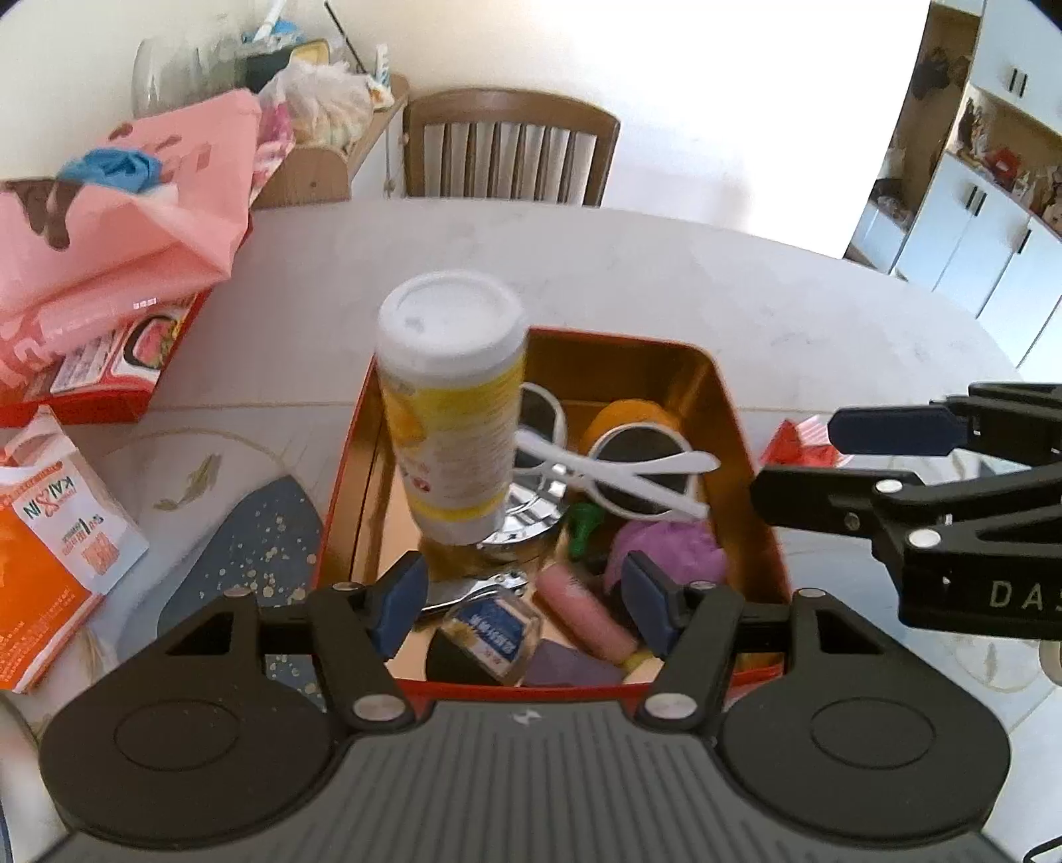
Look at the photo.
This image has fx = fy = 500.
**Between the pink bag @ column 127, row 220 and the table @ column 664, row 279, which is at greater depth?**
The table

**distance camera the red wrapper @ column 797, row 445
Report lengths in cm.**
~28.5 cm

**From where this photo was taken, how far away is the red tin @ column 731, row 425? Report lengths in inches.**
~9.3 in

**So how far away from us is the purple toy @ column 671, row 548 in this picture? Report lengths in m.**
~0.192 m

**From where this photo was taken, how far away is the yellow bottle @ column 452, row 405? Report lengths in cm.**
~13.8 cm

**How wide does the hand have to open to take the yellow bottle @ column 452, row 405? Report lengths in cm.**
~4.2 cm

